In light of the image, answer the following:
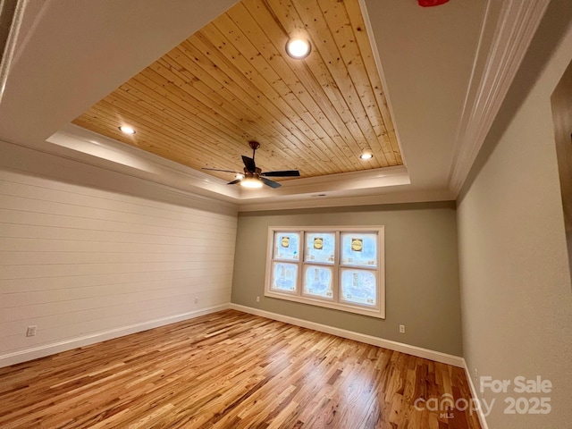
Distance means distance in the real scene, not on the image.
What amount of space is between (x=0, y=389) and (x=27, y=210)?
185 cm

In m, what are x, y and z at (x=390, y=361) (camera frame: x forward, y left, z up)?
(3.32, -1.42, -2.01)

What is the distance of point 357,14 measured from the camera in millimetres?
1350

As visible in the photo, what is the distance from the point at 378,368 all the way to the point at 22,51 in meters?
4.32

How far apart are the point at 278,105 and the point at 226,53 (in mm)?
633

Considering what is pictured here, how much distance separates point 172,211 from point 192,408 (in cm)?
318

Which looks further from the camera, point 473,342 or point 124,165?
point 124,165

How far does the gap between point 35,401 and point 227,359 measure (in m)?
1.80

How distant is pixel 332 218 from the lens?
4645 millimetres

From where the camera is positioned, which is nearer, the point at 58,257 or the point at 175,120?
the point at 175,120

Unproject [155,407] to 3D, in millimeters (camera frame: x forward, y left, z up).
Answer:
(2205, 1180, -1756)

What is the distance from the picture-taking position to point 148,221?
13.5 ft

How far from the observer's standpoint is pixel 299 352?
348 centimetres

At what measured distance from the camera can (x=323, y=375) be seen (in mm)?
2875

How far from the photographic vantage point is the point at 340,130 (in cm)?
259

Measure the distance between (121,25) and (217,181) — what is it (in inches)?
136

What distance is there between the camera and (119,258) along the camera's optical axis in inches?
146

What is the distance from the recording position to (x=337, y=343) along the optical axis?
3.87m

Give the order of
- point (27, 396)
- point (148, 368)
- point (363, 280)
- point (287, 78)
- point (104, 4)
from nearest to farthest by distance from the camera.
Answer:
point (104, 4), point (287, 78), point (27, 396), point (148, 368), point (363, 280)

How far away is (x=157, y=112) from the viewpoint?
2.43 meters

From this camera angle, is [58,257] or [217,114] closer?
[217,114]

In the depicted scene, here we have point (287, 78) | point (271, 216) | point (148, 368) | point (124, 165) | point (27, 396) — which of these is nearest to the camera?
point (287, 78)

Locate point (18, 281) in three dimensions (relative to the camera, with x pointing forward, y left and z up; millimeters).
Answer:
(2824, 3112, -774)
